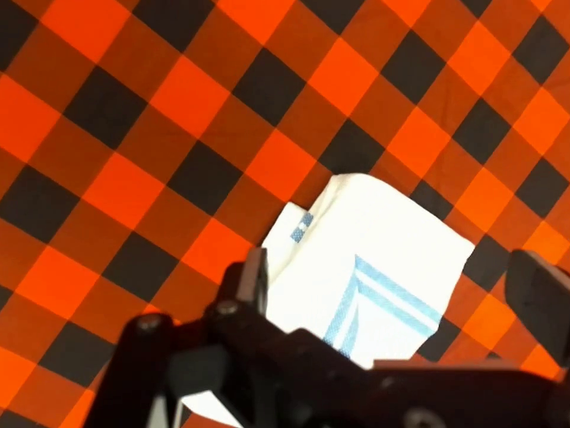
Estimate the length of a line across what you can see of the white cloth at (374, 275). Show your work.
Actual size: about 15.2 cm
Edge pixels: (271, 228), (445, 307)
Apparent size = sqrt((445 - 271)^2 + (307 - 228)^2) = 191 px
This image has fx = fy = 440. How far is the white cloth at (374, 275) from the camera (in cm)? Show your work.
Distance = focal length * actual size / apparent size = 440 * 15.2 / 191 = 35.0 cm
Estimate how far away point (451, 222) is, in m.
0.368
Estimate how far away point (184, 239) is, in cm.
32.4
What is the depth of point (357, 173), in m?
0.316
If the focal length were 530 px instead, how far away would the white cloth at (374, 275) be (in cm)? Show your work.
Distance = focal length * actual size / apparent size = 530 * 15.2 / 191 = 42.2 cm
